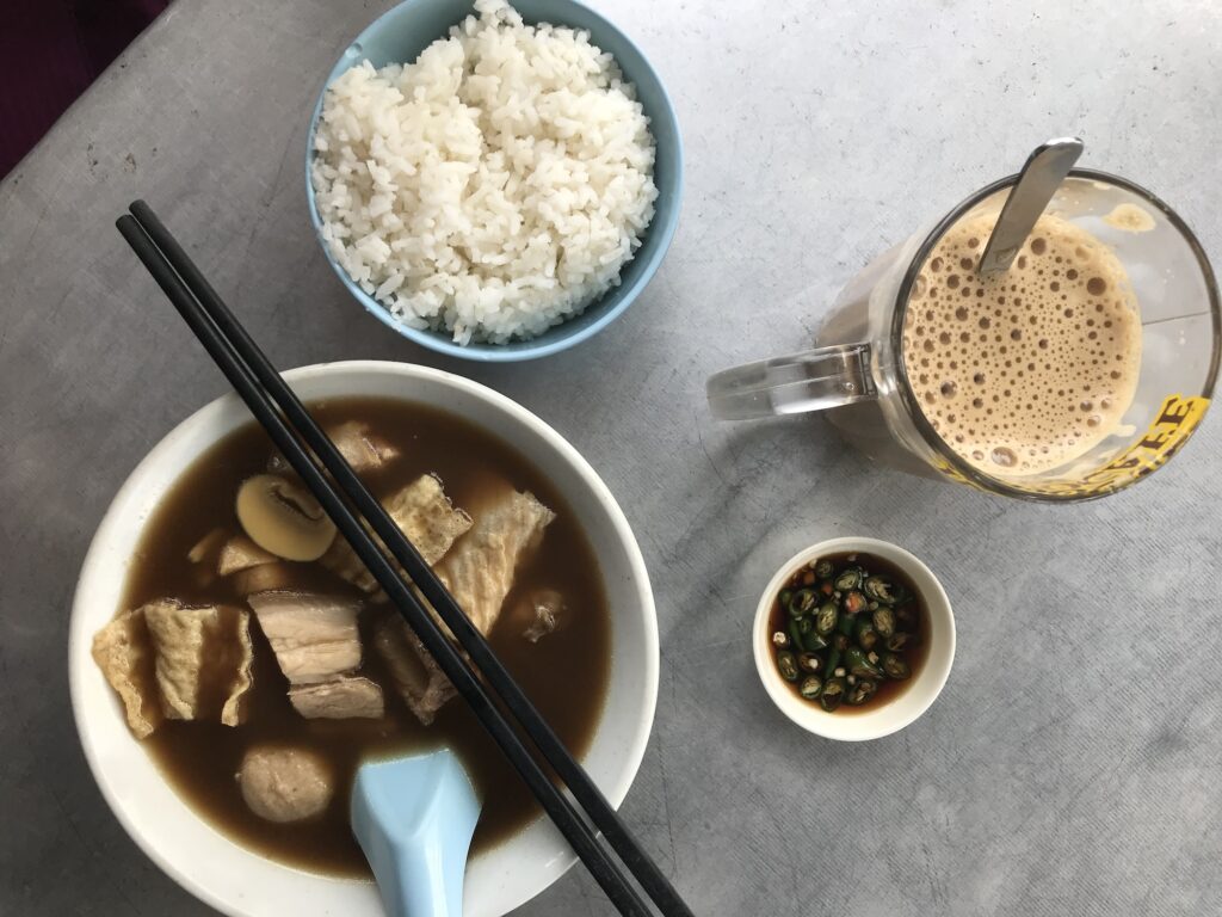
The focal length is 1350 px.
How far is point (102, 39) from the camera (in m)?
0.511
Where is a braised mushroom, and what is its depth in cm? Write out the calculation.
Pixel: (284, 518)
Edge pixels: (240, 488), (326, 548)
Size in pixels = sqrt((326 - 240)**2 + (548 - 488)**2) = 105 px
Actual size ~ 3.2 cm
Depth = focal length * actual size / size in pixels = 1350 * 3.2 / 105 = 41.1 cm
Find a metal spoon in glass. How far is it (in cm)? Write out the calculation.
Pixel: (1029, 201)
Edge pixels: (983, 274), (1068, 137)
Size in pixels = sqrt((1068 - 983)**2 + (274 - 137)**2) = 161 px
Actual size ~ 4.4 cm
Depth = focal length * actual size / size in pixels = 1350 * 4.4 / 161 = 36.9 cm
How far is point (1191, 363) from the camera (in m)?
0.391
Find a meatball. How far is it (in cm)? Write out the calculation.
Pixel: (285, 782)
Edge pixels: (238, 774), (334, 793)
Size in pixels = sqrt((334 - 238)**2 + (793 - 774)**2) = 98 px
Actual size ~ 2.9 cm
Depth = focal length * actual size / size in pixels = 1350 * 2.9 / 98 = 39.9 cm
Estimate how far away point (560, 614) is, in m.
0.416
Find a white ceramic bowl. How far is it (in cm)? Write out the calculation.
Pixel: (888, 709)
Edge pixels: (796, 721), (930, 570)
Size in pixels = sqrt((930 - 796)**2 + (721 - 570)**2) = 202 px
Actual size ~ 6.6 cm
Depth = focal length * actual size / size in pixels = 1350 * 6.6 / 202 = 44.1 cm
